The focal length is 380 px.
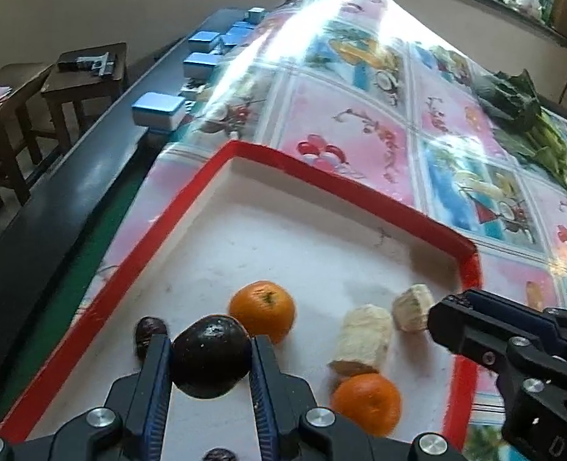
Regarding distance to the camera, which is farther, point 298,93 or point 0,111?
point 0,111

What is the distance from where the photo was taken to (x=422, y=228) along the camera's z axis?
26.0cm

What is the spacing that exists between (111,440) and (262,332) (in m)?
0.121

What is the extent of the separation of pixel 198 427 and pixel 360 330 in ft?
0.319

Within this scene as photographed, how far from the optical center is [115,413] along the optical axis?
7.1 cm

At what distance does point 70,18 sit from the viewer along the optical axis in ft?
3.753

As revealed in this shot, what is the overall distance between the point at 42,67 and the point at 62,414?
1286 millimetres

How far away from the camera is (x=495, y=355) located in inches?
4.54

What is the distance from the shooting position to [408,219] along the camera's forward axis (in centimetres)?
26.0

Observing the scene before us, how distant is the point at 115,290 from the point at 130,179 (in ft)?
0.407

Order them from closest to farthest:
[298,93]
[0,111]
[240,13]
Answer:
1. [298,93]
2. [240,13]
3. [0,111]

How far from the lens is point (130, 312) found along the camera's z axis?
0.647 feet

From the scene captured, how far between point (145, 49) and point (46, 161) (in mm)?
590

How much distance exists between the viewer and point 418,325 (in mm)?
209

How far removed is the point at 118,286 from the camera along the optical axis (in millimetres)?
186

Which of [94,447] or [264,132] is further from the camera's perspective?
[264,132]

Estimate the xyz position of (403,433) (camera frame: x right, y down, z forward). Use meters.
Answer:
(0.072, 0.110, 0.182)

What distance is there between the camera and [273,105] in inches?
12.96

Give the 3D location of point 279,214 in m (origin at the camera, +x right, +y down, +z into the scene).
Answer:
(-0.003, -0.012, 0.268)

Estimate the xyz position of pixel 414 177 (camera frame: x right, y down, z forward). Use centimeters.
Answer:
(12.6, -5.0, 34.1)

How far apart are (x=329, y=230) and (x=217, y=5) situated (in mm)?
1206

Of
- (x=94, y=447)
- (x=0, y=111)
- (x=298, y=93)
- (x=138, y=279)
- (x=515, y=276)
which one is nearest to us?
(x=94, y=447)

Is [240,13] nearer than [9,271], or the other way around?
[9,271]
